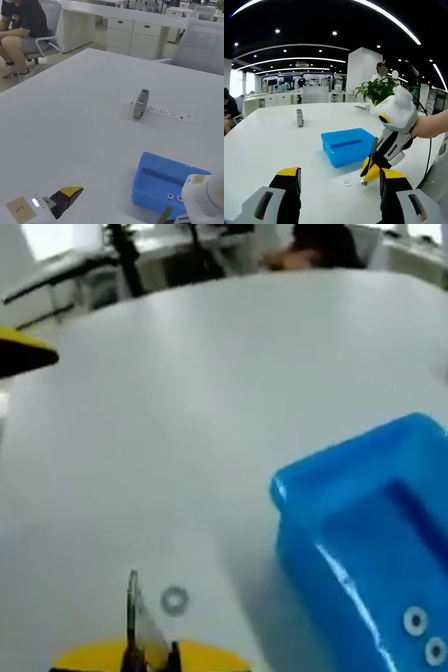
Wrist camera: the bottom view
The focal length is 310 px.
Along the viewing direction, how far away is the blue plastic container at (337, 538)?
~6.6 inches.
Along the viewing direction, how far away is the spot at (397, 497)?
~7.3 inches.
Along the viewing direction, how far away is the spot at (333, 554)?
~4.2 inches.
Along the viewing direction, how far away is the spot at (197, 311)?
~18.5 inches.
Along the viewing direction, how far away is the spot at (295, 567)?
~5.7 inches.
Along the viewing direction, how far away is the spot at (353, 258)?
~64.3 inches.
